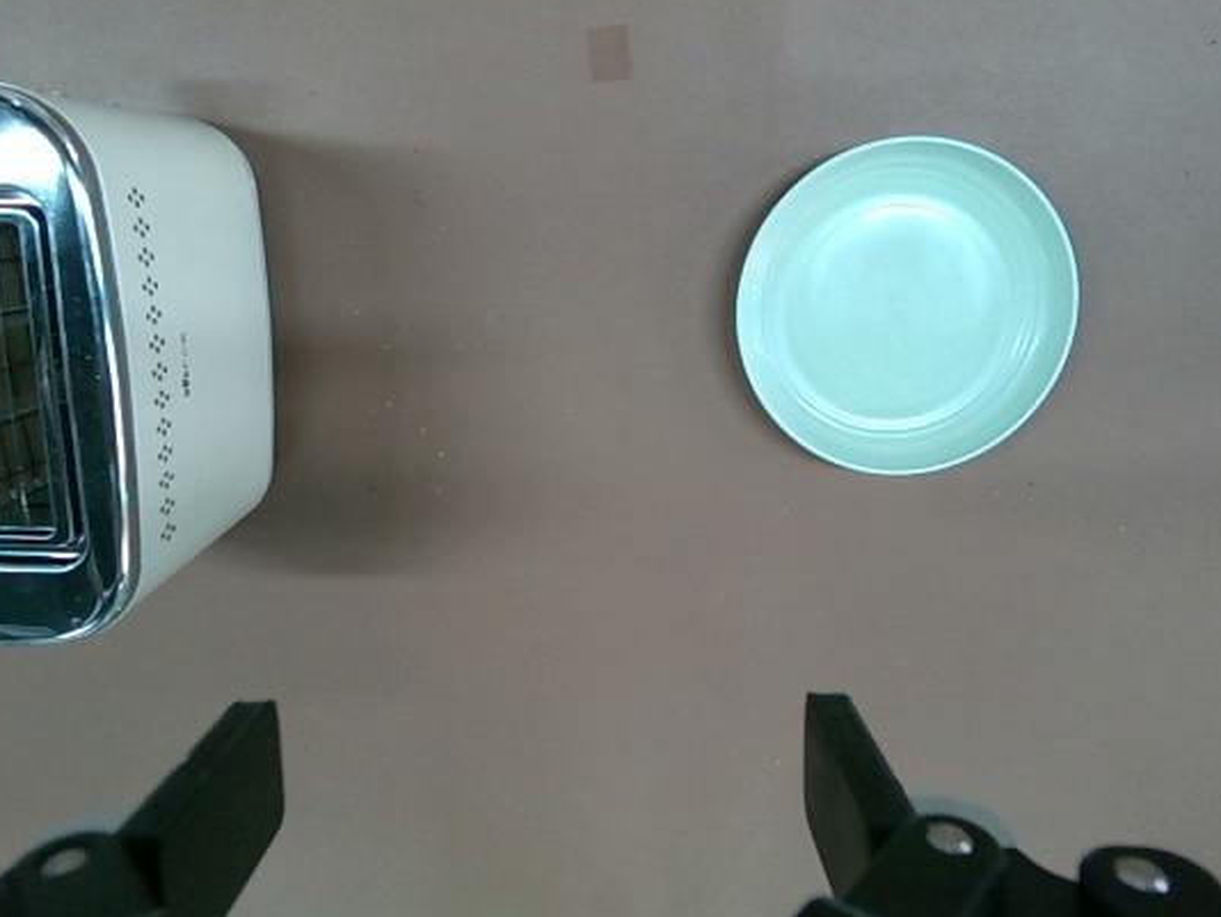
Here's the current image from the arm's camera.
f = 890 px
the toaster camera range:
37 centimetres.
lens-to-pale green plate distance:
53 centimetres.
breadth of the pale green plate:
20 centimetres.
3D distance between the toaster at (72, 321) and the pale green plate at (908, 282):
44 centimetres.
